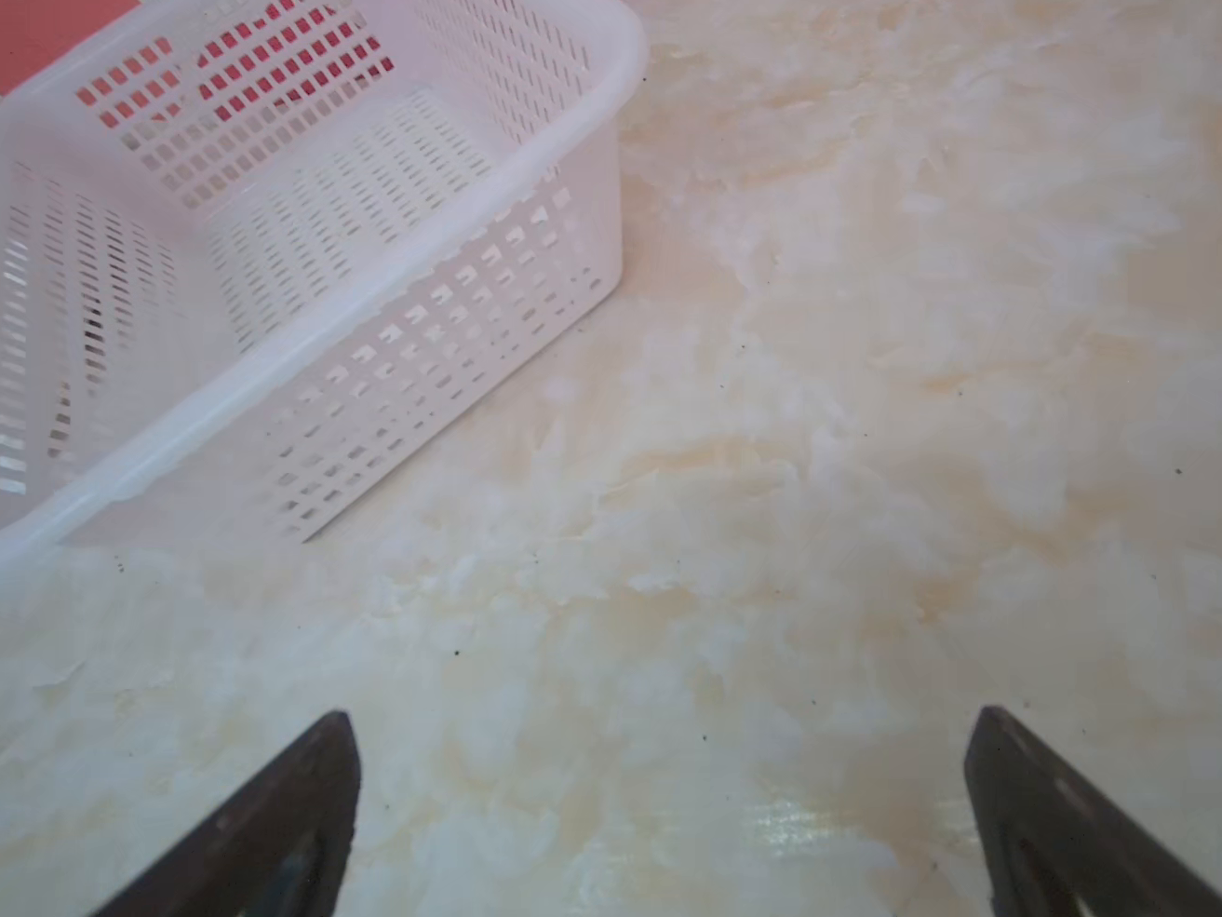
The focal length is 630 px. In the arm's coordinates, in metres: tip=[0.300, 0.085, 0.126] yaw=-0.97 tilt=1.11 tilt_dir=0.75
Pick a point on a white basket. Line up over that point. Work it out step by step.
White basket: at (288, 213)
Where the gripper would land: (762, 799)
Gap right in the picture ≈ -0.272 m
Gap up in the picture ≈ 0.306 m
Picture right, in the arm's axes = (cos(yaw), sin(yaw)) = (cos(-0.97), sin(-0.97)) = (0.565, -0.825)
Picture up, in the arm's axes = (-sin(yaw), cos(yaw)) = (0.825, 0.565)
Move = gap right × picture right + gap up × picture up = -0.272 × (0.565, -0.825) + 0.306 × (0.825, 0.565) = (0.099, 0.397) m
New position = tip + move = (0.300, 0.085) + (0.099, 0.397) = (0.399, 0.482) m
Distance to move = √(0.099² + 0.397²) = 0.409 m
Lined up before the move (within 0.02 m)? 0.409 ≥ 0.02, so no
